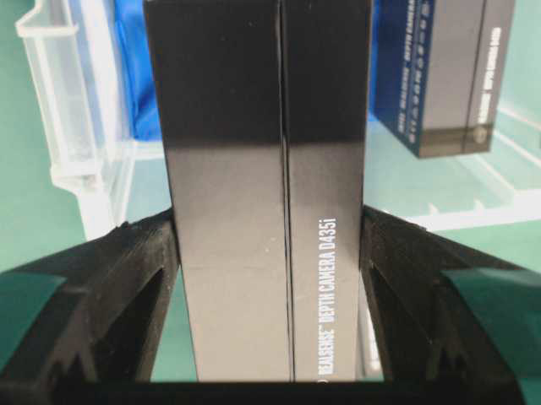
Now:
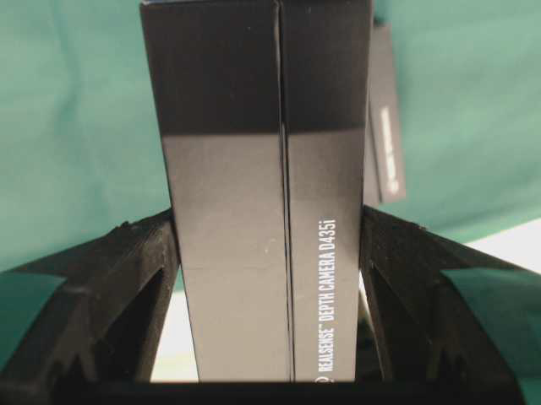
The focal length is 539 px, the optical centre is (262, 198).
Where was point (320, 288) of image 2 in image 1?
moved
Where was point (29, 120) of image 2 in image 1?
hidden
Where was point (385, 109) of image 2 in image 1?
hidden
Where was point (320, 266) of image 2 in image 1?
moved
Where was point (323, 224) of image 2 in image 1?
moved
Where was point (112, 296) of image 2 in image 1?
on the gripper
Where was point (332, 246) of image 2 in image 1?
moved
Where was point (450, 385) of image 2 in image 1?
on the gripper
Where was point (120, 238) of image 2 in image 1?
on the gripper
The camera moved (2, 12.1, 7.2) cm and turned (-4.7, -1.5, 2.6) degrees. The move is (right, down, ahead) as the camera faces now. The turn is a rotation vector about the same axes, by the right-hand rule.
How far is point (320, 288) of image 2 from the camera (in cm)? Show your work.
In image 1: it moved, so can't triangulate
Estimated depth ≈ 16.1 cm
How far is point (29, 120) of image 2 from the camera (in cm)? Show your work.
In image 1: hidden, so can't triangulate
Estimated depth ≈ 43.0 cm
